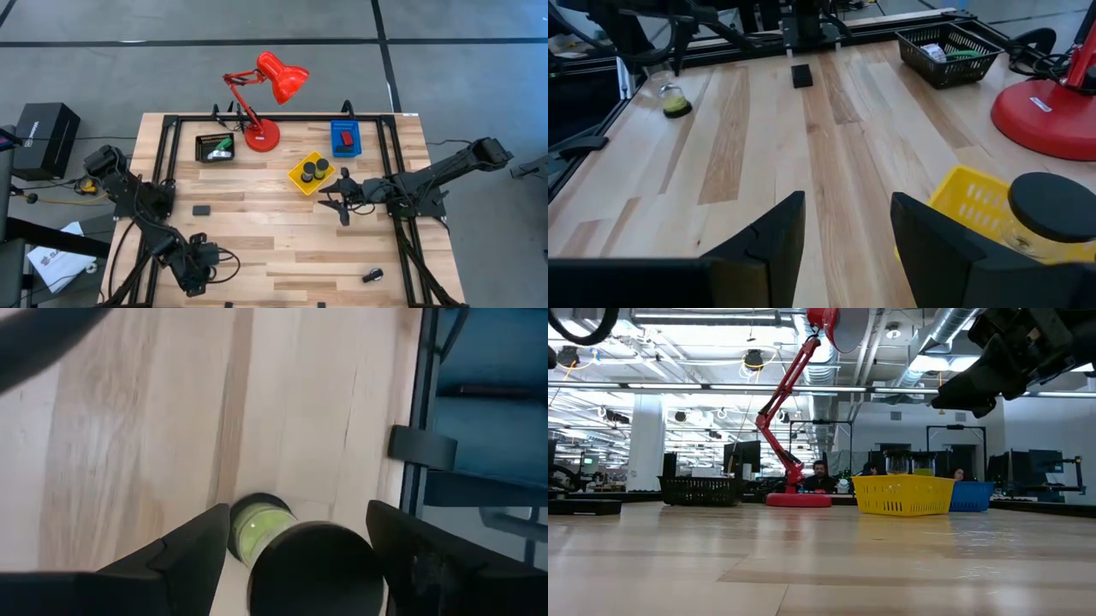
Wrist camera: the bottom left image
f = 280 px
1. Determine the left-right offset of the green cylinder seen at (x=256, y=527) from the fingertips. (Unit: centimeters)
left 2.1 centimeters
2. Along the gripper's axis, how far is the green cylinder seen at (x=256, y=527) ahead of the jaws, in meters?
0.032 meters
